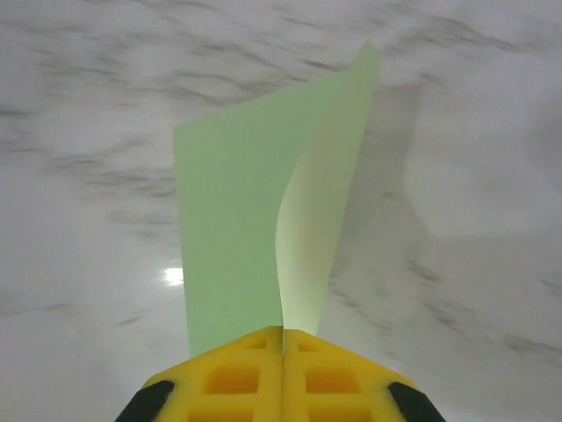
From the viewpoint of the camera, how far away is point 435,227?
0.152 metres

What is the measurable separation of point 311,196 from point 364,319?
2.40 inches

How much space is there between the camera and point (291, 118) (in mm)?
165

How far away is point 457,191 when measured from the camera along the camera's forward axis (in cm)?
15.0

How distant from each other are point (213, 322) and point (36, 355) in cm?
10.5

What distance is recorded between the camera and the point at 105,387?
0.179 metres

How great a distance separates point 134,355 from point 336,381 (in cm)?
14.2

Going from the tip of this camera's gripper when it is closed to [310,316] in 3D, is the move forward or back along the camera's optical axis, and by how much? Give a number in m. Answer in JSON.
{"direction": "forward", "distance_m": 0.067}

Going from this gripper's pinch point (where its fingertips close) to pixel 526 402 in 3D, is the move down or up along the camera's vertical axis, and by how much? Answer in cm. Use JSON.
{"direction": "down", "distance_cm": 4.3}

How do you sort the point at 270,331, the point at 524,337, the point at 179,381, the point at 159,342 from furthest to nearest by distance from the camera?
the point at 159,342 > the point at 524,337 > the point at 270,331 > the point at 179,381

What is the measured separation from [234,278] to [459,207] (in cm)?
10.8

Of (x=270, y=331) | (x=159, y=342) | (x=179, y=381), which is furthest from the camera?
(x=159, y=342)

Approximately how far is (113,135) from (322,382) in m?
0.165

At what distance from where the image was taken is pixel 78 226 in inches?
7.25

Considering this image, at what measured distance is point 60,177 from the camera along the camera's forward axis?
0.612 ft

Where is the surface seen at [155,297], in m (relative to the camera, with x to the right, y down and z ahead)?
(-0.063, 0.042, 0.175)

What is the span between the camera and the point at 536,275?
144 millimetres

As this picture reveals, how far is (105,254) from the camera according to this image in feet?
0.593

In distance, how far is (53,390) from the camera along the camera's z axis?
185 millimetres

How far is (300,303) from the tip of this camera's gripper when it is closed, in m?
0.068

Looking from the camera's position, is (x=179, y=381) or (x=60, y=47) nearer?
(x=179, y=381)

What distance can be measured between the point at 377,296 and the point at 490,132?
3.42 inches

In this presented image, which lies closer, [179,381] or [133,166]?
[179,381]

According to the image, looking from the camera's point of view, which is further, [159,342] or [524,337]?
[159,342]

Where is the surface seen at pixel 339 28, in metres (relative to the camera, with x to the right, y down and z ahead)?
(0.027, -0.087, 0.161)

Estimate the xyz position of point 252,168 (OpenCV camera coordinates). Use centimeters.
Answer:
(-1.4, -2.2, 16.8)

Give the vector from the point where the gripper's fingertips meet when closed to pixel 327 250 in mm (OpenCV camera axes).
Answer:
(21, -19, 67)
